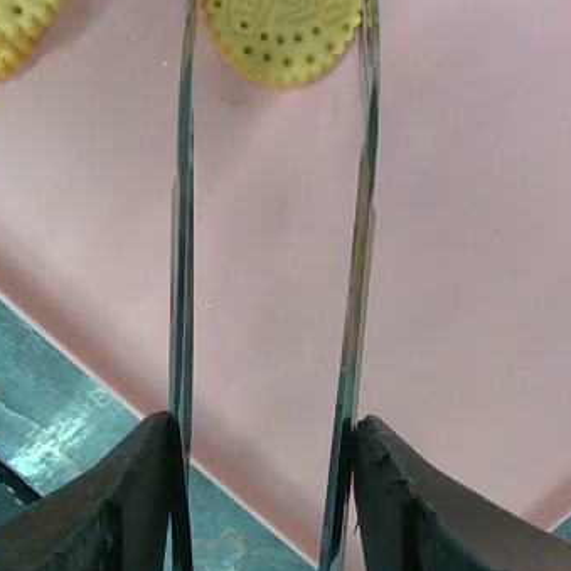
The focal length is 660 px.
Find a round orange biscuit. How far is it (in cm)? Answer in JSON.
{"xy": [278, 10], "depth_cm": 18.6}
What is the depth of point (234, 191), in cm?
21.2
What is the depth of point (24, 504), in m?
0.237
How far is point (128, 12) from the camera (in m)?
0.191
